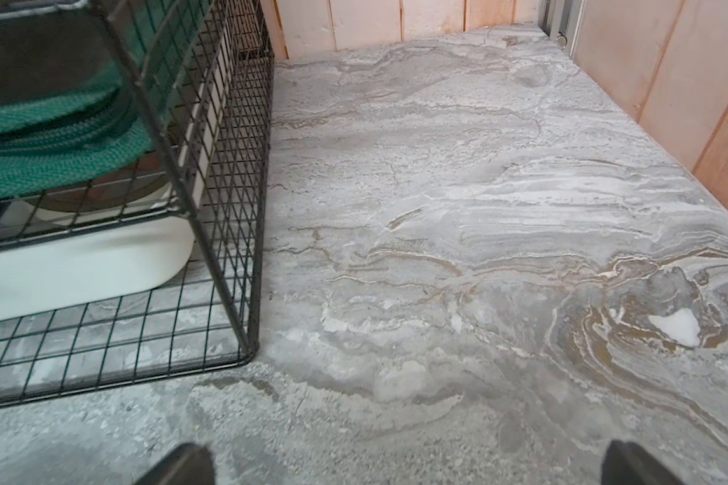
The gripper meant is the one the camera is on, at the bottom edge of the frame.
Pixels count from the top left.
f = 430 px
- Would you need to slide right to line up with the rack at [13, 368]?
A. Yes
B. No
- B
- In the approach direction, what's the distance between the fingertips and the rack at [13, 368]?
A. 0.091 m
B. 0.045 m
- A
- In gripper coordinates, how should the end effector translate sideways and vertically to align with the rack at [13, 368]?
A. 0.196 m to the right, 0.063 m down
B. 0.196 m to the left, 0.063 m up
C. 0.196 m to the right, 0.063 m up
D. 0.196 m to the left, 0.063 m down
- D
